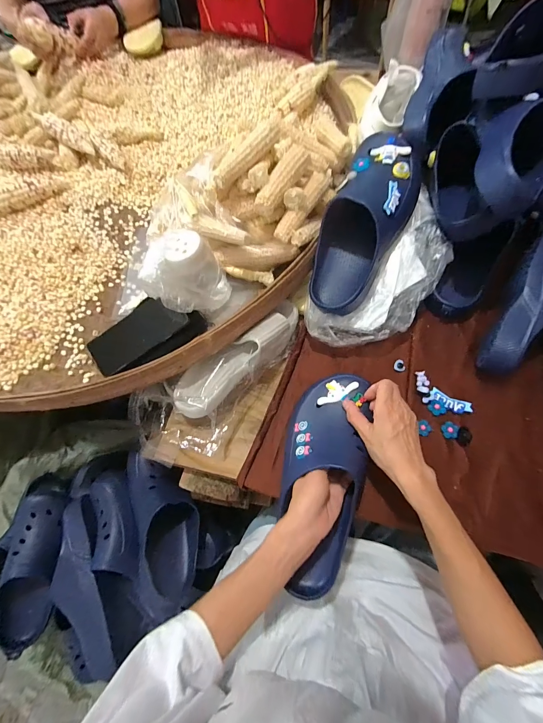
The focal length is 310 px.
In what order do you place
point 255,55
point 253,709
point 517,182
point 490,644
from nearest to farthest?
point 253,709 < point 490,644 < point 517,182 < point 255,55

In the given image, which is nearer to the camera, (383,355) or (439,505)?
(439,505)

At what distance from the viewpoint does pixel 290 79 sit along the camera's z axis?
78.1 centimetres

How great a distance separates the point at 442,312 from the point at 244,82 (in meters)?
0.828

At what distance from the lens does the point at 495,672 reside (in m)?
0.305

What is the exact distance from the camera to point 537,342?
1.624 ft

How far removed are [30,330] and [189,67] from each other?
89.9 cm

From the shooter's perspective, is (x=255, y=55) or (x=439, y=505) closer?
(x=439, y=505)

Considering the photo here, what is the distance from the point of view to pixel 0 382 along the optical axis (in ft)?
1.842

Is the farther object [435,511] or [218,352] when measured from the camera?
[218,352]

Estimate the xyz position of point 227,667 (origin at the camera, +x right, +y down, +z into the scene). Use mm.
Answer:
(-56, 389, 397)

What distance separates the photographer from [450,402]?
0.500 meters

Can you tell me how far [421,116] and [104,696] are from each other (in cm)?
87.3

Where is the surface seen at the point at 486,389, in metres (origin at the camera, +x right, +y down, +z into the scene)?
(0.354, 0.047, 0.517)

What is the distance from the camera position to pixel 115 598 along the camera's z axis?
56.8 cm

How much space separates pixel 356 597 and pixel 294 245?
0.566 m

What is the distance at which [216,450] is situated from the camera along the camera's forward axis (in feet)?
1.653

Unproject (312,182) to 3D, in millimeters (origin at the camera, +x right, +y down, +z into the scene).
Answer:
(69, -302, 527)

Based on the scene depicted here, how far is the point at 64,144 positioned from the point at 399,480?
0.991 meters

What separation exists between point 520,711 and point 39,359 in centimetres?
77.9

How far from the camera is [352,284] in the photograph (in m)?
0.509

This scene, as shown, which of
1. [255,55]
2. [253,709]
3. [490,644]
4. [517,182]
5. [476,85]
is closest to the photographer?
[253,709]

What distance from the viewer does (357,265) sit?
0.503 m
